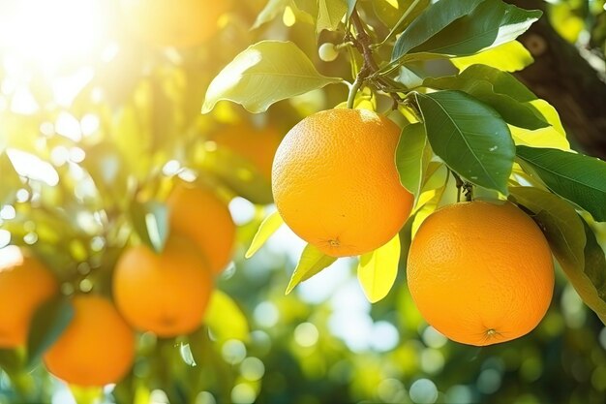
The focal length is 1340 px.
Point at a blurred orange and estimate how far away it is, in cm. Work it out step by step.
Location: (163, 287)
Opposite edges: (113, 289), (212, 286)
Size in the image = sqrt((212 - 113)**2 + (289 - 286)**2) = 99 px
Physical size ~ 7.8 cm
Depth = focal length * physical size / size in the image = 1340 * 7.8 / 99 = 105.6 cm
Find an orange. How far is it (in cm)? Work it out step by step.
Location: (342, 182)
Opposite edges: (324, 110), (357, 254)
Size in the image = sqrt((357 - 324)**2 + (254 - 110)**2) = 148 px
Physical size ~ 7.6 cm
Depth = focal length * physical size / size in the image = 1340 * 7.6 / 148 = 68.8 cm
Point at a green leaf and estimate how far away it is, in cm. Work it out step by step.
Location: (265, 77)
Opposite edges: (206, 91), (340, 78)
Size in the image = sqrt((340 - 206)**2 + (91 - 78)**2) = 135 px
Physical size ~ 7.3 cm
Depth = focal length * physical size / size in the image = 1340 * 7.3 / 135 = 72.5 cm
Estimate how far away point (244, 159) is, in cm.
118.0
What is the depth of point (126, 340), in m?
1.100
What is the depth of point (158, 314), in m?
1.049
